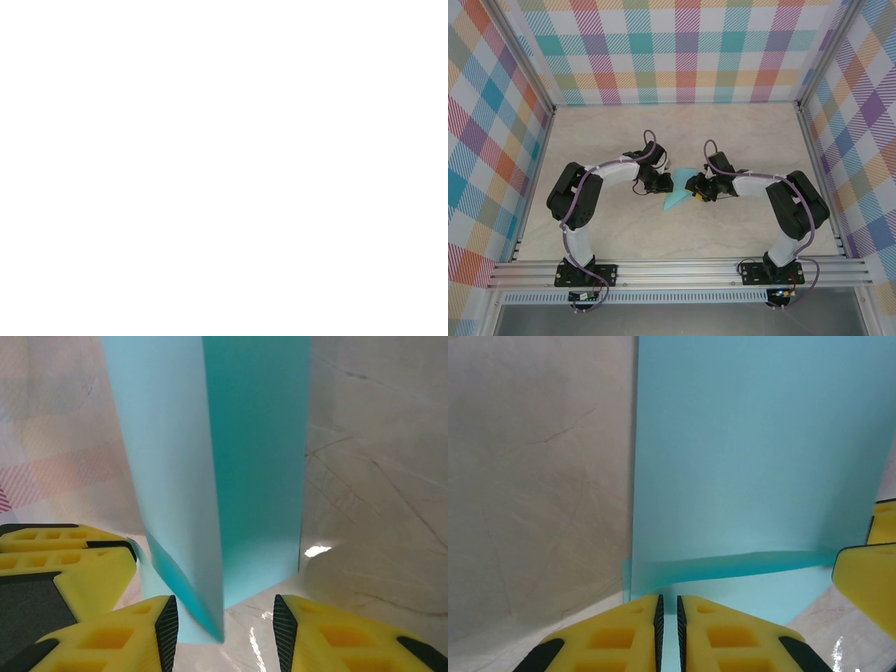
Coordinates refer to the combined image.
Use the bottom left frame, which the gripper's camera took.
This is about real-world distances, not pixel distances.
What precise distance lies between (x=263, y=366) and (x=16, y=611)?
12.3cm

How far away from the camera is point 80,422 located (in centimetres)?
17.2

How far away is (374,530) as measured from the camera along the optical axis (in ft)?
0.236

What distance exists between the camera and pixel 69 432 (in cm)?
19.0

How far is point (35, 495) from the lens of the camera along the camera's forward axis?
1.139ft

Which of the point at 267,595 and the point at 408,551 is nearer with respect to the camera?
the point at 408,551

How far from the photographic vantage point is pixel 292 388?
0.230ft

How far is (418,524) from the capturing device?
0.064 m

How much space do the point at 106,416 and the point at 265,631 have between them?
0.133m

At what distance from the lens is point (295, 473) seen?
8.0cm

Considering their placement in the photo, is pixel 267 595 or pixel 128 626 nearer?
pixel 128 626

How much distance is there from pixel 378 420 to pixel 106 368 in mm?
121

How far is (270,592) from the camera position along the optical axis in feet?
0.357

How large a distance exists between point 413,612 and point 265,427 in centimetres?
6.4

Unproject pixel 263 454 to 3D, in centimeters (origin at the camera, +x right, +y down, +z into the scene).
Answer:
(1.2, -1.4, 7.8)

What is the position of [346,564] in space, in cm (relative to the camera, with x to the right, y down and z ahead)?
(3.7, 1.8, 8.1)

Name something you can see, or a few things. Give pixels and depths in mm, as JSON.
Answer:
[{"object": "paper", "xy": [259, 441], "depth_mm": 77}]

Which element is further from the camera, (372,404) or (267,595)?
(267,595)
